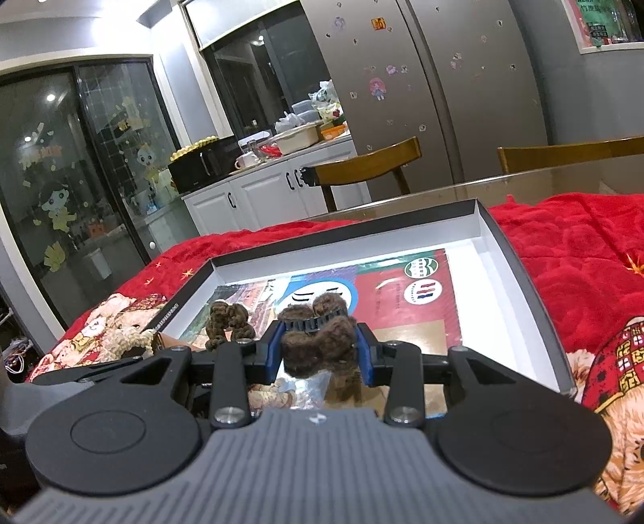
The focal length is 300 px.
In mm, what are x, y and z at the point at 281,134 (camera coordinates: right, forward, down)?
(-233, 1745, -746)

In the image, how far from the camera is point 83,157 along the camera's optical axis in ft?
4.57

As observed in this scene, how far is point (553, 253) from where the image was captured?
0.20 m

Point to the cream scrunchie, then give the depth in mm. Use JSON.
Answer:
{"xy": [129, 339], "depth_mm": 229}

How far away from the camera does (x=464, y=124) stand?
1092mm

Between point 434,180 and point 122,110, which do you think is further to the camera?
point 122,110

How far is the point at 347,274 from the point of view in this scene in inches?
11.21

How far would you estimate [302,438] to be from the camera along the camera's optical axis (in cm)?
5.0

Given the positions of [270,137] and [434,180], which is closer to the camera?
[434,180]

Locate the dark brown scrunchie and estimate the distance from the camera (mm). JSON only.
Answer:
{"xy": [228, 321], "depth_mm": 198}

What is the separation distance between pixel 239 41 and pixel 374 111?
150.6 cm

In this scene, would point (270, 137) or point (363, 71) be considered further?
point (270, 137)

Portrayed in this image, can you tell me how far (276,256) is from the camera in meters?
0.34

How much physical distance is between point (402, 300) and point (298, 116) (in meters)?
1.77

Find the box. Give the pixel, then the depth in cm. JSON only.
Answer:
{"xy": [507, 258], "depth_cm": 17.8}

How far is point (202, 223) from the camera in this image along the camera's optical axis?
6.992 feet

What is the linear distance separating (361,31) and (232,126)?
150.2 cm

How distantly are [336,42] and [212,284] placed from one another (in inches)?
47.03

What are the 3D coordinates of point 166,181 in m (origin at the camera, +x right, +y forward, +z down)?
(-1.194, 2.101, -0.574)

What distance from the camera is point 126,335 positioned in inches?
9.03
